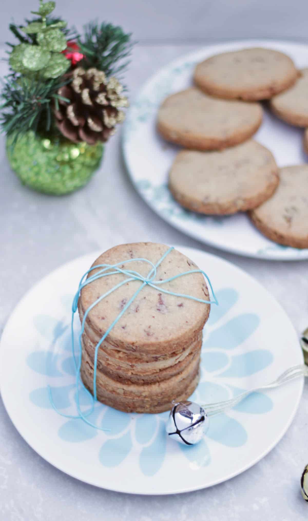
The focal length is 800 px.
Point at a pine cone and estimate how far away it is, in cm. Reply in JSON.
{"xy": [90, 106], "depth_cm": 49.2}
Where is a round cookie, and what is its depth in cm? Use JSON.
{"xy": [150, 304], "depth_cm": 40.7}
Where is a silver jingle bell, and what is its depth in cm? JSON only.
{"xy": [187, 423], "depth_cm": 41.1}
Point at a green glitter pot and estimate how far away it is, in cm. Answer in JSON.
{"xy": [53, 162], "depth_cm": 51.6}
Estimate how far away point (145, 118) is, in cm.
60.3
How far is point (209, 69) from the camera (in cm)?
61.1
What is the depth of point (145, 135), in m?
0.59
